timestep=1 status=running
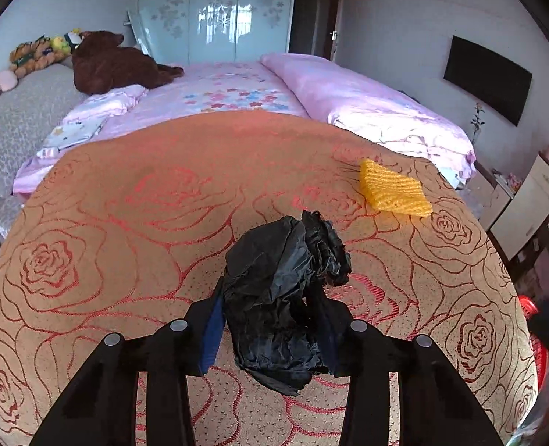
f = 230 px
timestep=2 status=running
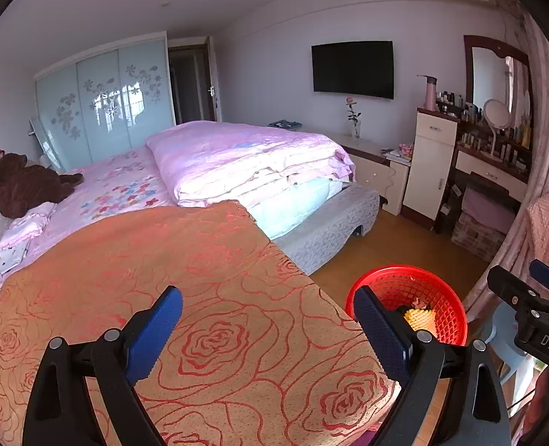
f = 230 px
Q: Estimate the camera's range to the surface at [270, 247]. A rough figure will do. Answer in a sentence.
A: From the lens, the surface at [270, 247] is about 13 in away.
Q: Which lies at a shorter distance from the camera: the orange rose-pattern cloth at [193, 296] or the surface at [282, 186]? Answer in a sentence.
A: In this photo, of the orange rose-pattern cloth at [193, 296] and the surface at [282, 186], the one closer to the camera is the orange rose-pattern cloth at [193, 296].
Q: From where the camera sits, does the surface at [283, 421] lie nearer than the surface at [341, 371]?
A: Yes.
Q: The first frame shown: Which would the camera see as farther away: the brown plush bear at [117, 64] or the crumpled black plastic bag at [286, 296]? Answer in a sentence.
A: Seen from the camera, of the brown plush bear at [117, 64] and the crumpled black plastic bag at [286, 296] the further one is the brown plush bear.
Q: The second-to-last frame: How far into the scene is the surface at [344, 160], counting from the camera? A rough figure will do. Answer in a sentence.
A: The surface at [344, 160] appears at a camera distance of 10 in.
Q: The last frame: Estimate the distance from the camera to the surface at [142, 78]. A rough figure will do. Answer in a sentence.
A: Looking through the camera, the surface at [142, 78] is about 98 in away.
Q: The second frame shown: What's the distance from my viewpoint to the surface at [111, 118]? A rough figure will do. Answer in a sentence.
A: The estimated depth of the surface at [111, 118] from the camera is 97 in.
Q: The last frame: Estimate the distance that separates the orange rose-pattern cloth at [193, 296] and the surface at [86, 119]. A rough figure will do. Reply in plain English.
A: Straight-line distance, the orange rose-pattern cloth at [193, 296] to the surface at [86, 119]: 145 in.
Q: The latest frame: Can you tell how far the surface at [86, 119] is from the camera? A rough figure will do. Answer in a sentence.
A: The picture puts the surface at [86, 119] at a depth of 87 in.
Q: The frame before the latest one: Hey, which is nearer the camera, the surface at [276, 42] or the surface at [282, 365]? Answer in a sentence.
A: Of the surface at [276, 42] and the surface at [282, 365], the lower depth value goes to the surface at [282, 365].
